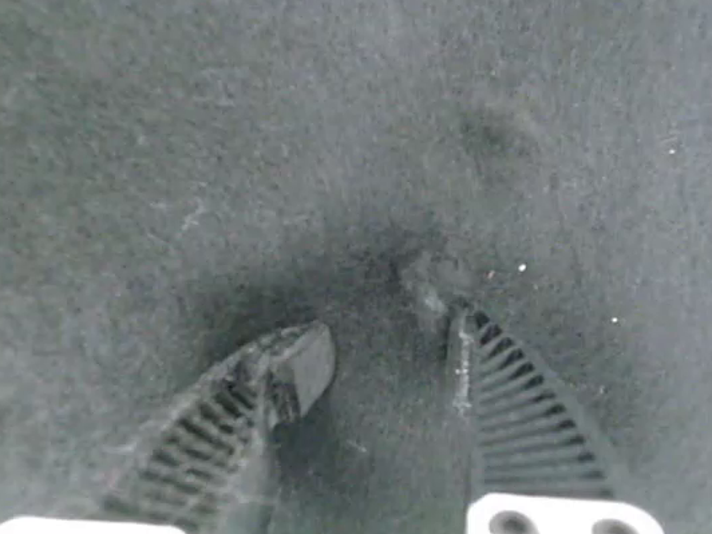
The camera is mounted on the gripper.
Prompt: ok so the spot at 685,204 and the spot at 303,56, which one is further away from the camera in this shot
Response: spot at 685,204

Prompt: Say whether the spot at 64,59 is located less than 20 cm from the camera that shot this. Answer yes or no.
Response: yes

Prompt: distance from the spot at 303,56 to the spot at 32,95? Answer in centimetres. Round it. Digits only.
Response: 4

